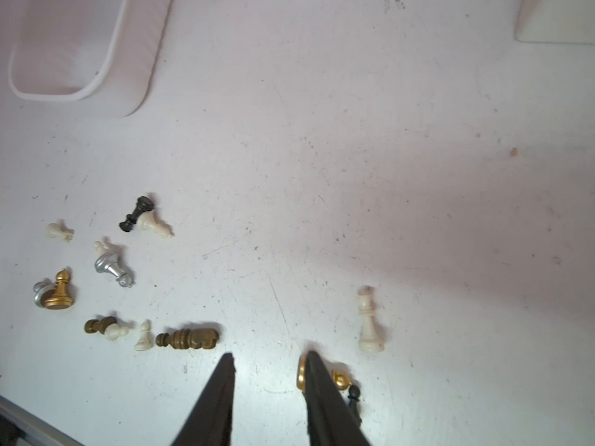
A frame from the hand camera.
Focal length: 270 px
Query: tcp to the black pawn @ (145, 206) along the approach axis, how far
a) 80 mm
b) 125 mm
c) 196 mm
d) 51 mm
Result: c)
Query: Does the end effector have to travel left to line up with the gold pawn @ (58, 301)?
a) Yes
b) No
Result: a)
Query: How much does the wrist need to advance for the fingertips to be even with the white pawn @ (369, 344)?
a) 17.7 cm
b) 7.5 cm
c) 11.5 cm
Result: b)
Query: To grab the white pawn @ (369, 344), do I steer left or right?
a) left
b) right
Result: b)
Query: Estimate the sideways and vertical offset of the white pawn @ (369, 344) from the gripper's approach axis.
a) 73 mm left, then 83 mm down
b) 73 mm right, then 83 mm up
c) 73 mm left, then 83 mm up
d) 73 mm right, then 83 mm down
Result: d)
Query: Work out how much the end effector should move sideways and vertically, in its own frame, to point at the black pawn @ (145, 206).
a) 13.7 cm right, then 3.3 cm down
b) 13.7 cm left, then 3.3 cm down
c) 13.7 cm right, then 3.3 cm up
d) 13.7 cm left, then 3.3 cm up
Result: b)
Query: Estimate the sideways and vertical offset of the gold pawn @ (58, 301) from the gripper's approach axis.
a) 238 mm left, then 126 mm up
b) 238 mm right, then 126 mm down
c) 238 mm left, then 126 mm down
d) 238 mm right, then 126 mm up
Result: c)
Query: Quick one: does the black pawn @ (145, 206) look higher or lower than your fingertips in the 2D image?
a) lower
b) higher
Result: b)
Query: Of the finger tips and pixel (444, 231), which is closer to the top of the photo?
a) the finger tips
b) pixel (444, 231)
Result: b)
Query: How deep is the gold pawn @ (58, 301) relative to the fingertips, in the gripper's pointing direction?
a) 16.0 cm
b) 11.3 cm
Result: a)
